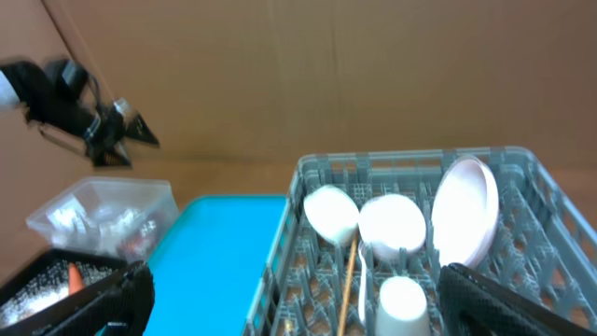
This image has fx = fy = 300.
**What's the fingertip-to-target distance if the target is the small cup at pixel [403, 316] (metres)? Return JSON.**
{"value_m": 0.335}

